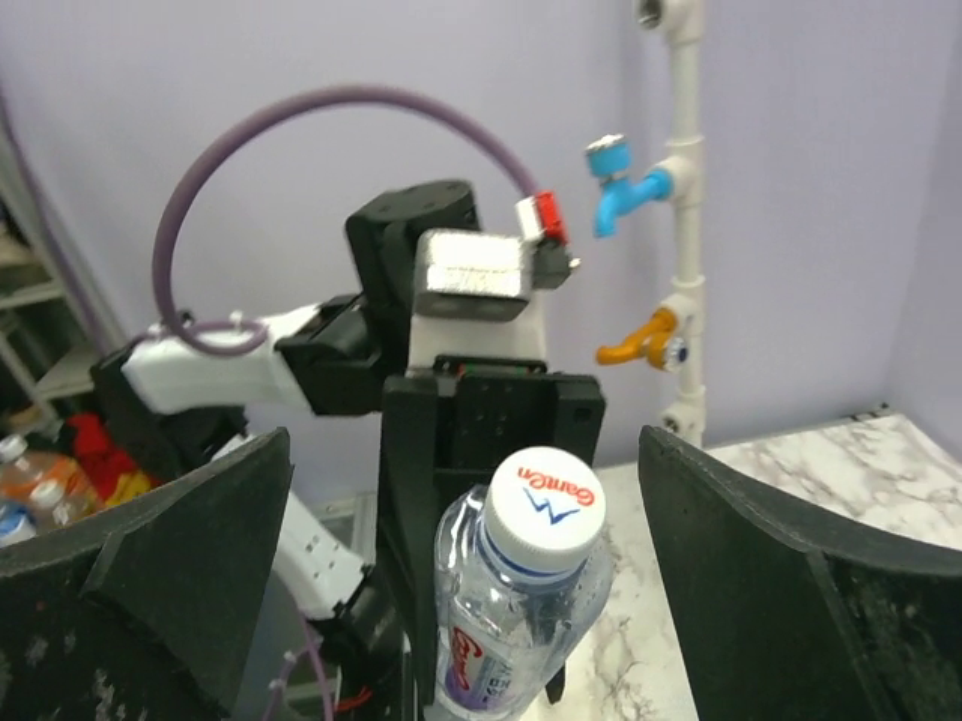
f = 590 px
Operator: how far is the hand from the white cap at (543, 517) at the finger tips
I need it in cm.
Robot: My estimate: 2.8 cm.
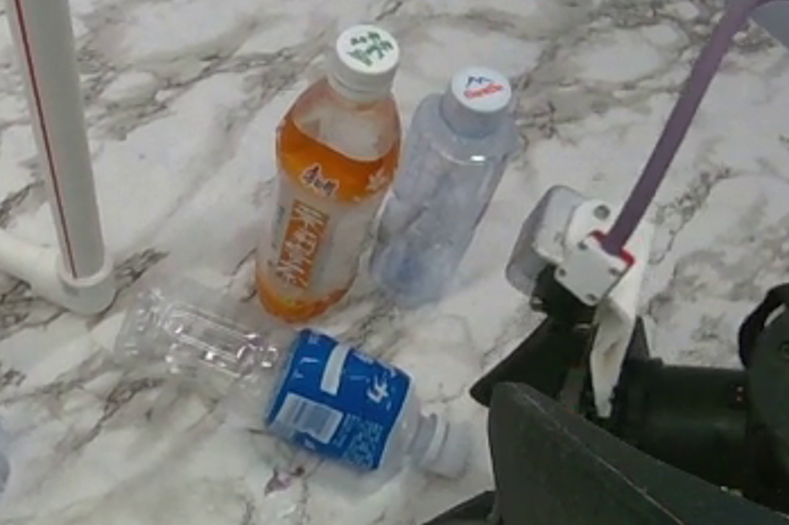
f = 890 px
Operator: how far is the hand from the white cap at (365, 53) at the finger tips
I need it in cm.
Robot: My estimate: 27.6 cm.
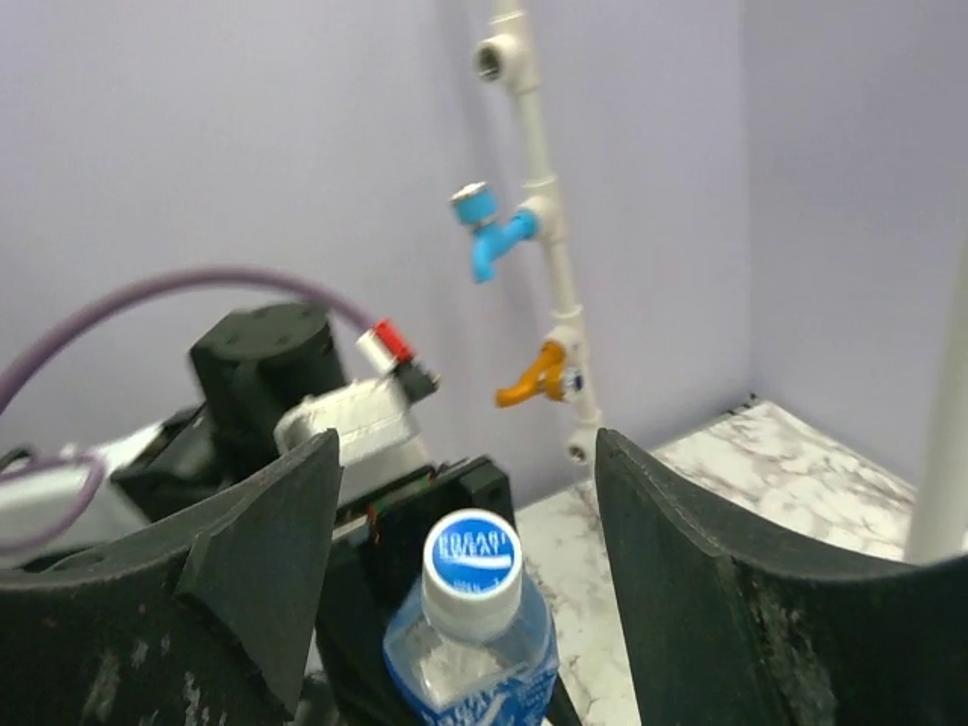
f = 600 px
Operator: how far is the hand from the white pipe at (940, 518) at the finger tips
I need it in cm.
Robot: My estimate: 29.8 cm.
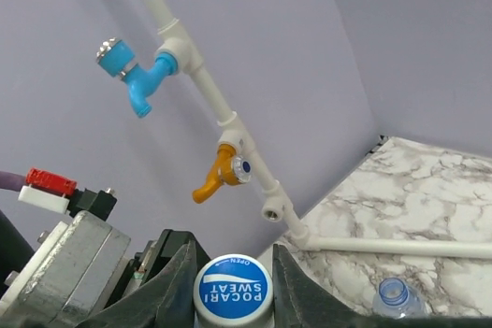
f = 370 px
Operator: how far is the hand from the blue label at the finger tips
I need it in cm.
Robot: My estimate: 2.4 cm.
